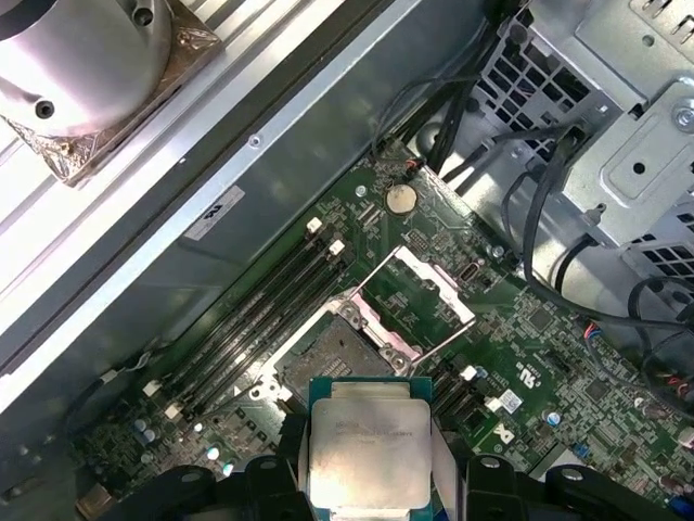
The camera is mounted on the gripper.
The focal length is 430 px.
The distance of the cpu cover seen at (441, 286) from the spot at (588, 462) is about 15.2 cm.
Along the camera's viewing axis, the spot at (137, 237) is 14.4 cm out.
The depth of the spot at (522, 462) is 27.9 cm.
The spot at (116, 384) has a depth from the camera of 26.6 cm.
The distance between the lens and the cpu cover seen at (441, 286) is 26.8 cm.
The z-distance from the camera to the spot at (581, 488) is 10.0 cm.
Between the spot at (588, 462) and the spot at (442, 453), the lens is nearest to the spot at (442, 453).
